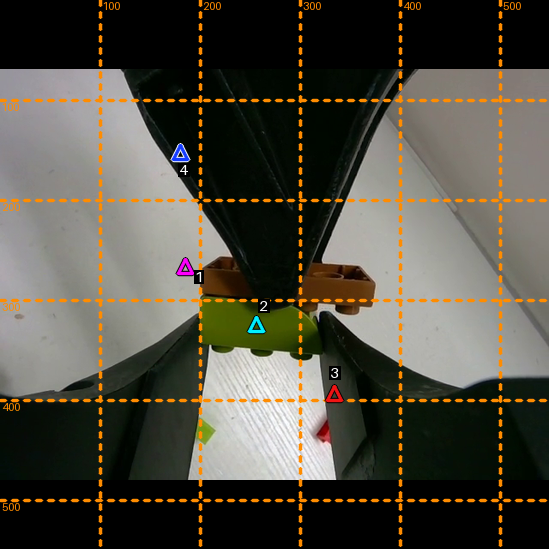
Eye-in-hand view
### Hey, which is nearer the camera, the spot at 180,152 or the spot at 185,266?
The spot at 180,152.

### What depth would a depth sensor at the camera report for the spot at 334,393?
111 millimeters.

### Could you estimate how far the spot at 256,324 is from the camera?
127 millimeters.

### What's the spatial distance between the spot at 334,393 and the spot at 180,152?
87 millimeters.

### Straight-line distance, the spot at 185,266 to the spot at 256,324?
200 millimeters.

